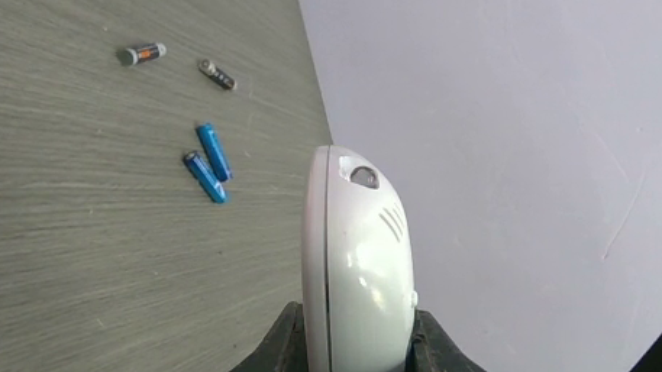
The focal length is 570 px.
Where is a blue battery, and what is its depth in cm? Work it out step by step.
Pixel: (207, 136)
Endpoints: (203, 125), (227, 179)
Apparent span = √((227 - 203)² + (179 - 125)²) = 59 px
Physical span ≈ 4.1 cm
Distance from the camera = focal length × physical span / apparent span = 570 × 4.1 / 59 = 39.6 cm
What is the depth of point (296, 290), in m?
0.51
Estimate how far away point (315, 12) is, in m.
0.78
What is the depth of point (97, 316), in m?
0.27
